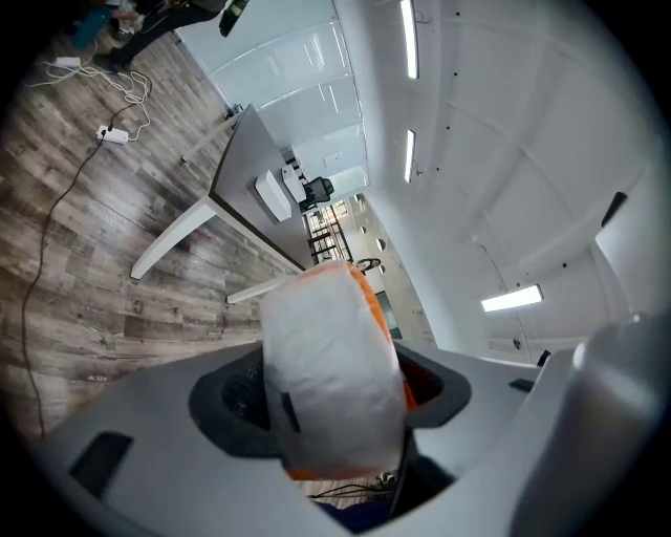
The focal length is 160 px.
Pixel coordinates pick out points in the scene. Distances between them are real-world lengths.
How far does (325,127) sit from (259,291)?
137.37 inches

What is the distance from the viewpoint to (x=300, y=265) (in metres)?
0.826

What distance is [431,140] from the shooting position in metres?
2.435

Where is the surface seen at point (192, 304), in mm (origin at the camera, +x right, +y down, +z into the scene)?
(-881, 245, 767)

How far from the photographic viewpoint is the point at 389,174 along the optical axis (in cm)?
427.2

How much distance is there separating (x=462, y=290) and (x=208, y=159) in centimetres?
533.3

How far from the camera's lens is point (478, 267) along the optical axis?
2.870 meters

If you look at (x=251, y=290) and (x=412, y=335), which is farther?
(x=412, y=335)

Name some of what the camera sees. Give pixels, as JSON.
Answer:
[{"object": "packet", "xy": [332, 377]}]

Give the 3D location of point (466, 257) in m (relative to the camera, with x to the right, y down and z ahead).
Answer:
(3.137, -0.184, 3.174)

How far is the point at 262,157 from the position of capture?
74.7 centimetres

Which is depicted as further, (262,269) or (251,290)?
(262,269)

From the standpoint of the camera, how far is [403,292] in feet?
16.791

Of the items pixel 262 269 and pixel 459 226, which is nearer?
pixel 262 269

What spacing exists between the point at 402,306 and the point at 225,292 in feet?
17.768

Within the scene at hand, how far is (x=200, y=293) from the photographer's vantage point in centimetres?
85.8

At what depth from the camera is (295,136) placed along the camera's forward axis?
8.857 feet

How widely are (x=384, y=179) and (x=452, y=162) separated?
87.31 inches
